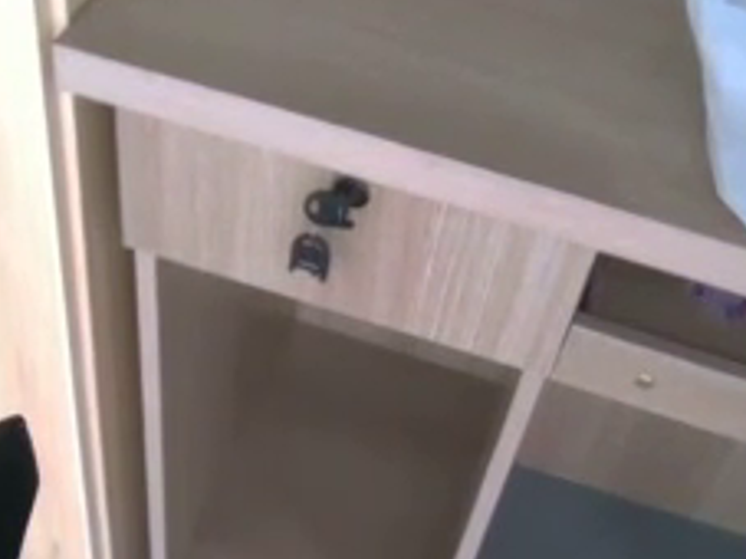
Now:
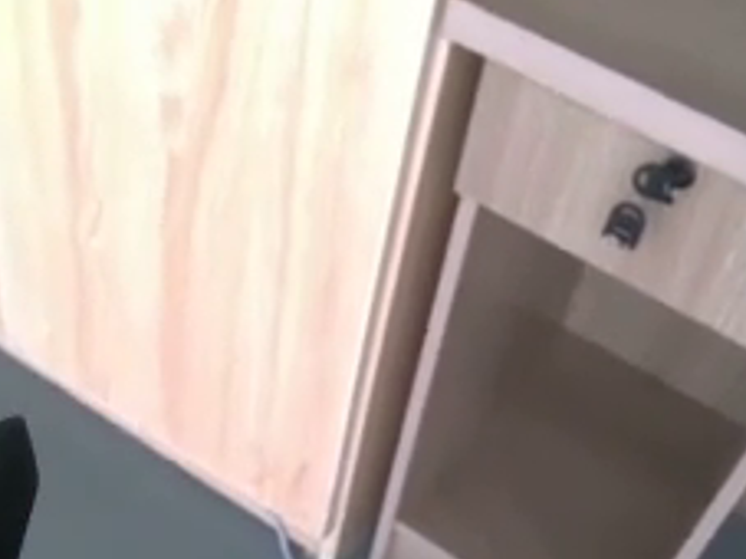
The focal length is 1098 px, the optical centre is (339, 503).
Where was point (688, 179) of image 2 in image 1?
[362, 198]
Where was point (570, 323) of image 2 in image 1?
[301, 317]
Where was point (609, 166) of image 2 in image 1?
[277, 197]
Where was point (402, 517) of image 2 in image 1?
out of view
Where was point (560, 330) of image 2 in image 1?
[293, 324]
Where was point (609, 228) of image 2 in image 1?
[295, 262]
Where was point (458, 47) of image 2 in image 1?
[81, 98]
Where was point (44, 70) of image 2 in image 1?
out of view
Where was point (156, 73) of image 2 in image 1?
out of view
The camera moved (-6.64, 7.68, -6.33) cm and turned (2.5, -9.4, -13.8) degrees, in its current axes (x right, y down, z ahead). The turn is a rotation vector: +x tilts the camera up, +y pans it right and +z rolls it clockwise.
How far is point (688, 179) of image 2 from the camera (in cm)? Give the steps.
Same point in image 1: (362, 198)
Lens distortion: small
Without the rotation = (362, 198) rotated by (-2.5, 9.4, 13.8) degrees = (609, 279)
Disparity in y = 279 - 179 = 100 px
Pixels from centre = 279 - 503 = -224 px
Depth = (focal length * move down - pixels from centre * move ahead) / disparity = (1098 * 7.68 - (-224) * (-6.33)) / 100 = (8432.64 - 1417.92) / 100 = 7014.72 / 100 = 70.1 cm
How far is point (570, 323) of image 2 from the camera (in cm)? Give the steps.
Same point in image 1: (301, 317)
Lens distortion: small
Without the rotation = (301, 317) rotated by (-2.5, 9.4, 13.8) degrees = (520, 382)
Disparity in y = 382 - 323 = 59 px
Pixels from centre = 382 - 503 = -121 px
Depth = (focal length * move down - pixels from centre * move ahead) / disparity = (1098 * 7.68 - (-121) * (-6.33)) / 59 = (8432.64 - 765.93) / 59 = 7666.71 / 59 = 129.9 cm
